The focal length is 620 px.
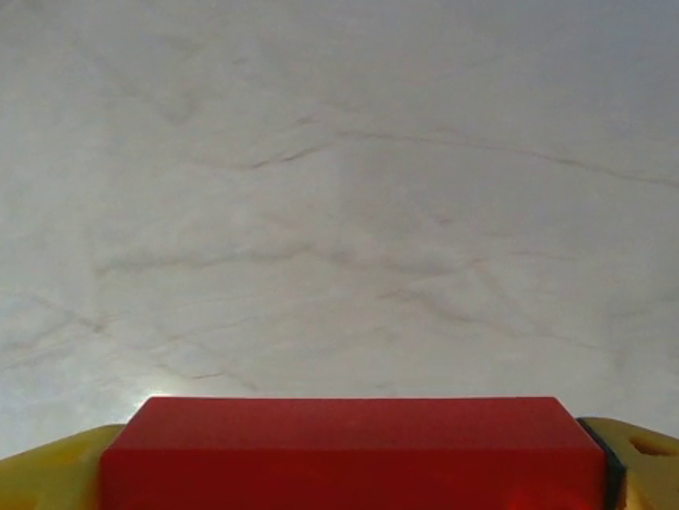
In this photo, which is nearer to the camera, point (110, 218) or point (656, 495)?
point (656, 495)

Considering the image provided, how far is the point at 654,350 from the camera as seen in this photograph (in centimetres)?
18.1

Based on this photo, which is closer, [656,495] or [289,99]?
[656,495]

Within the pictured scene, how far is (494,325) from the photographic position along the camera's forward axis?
0.183m

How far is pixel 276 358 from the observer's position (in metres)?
0.188

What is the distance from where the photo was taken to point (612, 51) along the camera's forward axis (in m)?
0.169

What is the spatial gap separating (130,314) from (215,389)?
1.35 inches

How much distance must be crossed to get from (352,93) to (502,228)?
58mm

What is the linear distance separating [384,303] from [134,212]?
79 millimetres

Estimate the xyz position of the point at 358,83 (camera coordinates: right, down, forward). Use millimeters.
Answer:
(5, -49, 174)

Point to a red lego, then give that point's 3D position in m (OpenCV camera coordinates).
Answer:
[350,499], at (0.001, 0.028, 0.072)

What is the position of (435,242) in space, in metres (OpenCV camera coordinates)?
(0.028, -0.004, 0.180)

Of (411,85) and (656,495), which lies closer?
(656,495)

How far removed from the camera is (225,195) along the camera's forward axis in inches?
7.12

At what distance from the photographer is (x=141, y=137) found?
0.180 meters

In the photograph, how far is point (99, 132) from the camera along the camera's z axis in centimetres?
18.0

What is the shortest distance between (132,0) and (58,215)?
67 mm

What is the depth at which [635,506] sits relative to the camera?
0.238 ft
